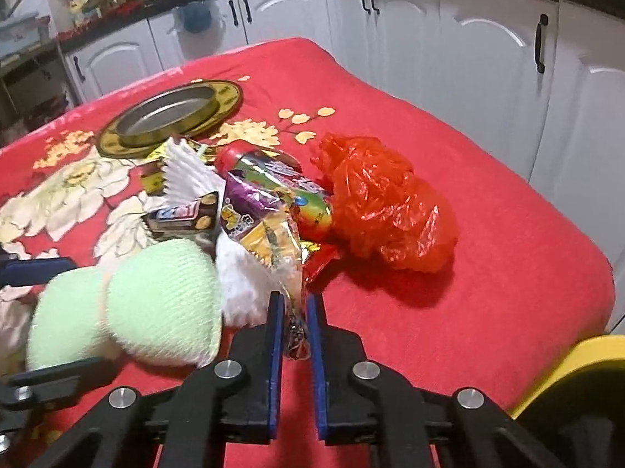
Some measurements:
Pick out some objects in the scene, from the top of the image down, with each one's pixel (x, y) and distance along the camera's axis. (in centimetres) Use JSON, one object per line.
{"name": "round metal tray", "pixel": [228, 94], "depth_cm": 40.0}
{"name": "round metal tray", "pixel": [180, 110], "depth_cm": 41.8}
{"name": "red plastic bag", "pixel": [379, 204], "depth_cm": 15.4}
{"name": "black snack package", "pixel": [196, 221], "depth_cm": 19.5}
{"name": "crumpled white tissue", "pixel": [246, 284], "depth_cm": 15.5}

